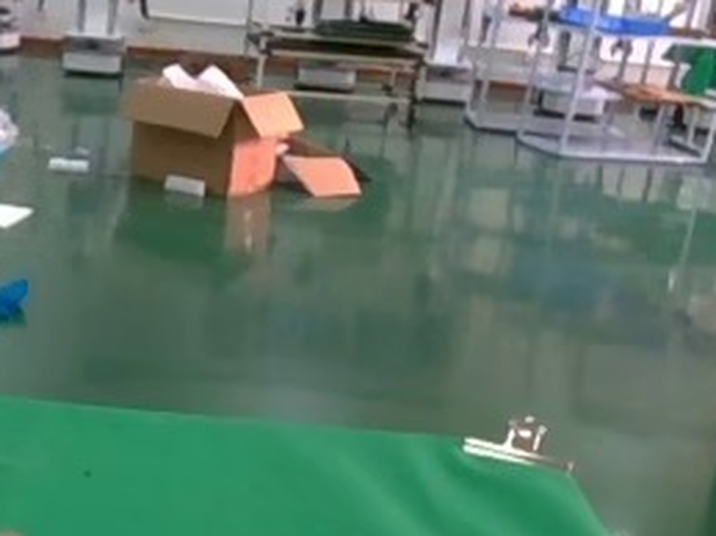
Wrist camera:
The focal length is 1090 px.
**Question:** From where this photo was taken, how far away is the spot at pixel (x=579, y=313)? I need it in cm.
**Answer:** Around 359 centimetres.

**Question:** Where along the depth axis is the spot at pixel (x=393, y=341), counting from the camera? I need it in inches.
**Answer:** It's about 123 inches away.

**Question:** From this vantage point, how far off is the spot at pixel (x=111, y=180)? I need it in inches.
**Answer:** The camera is 170 inches from the spot at pixel (x=111, y=180).

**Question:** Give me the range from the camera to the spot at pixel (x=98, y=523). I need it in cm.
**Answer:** I'd estimate 64 centimetres.

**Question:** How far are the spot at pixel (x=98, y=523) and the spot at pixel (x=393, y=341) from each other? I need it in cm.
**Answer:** Just about 250 centimetres.

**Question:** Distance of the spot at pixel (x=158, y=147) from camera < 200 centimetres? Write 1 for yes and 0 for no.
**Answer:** 0

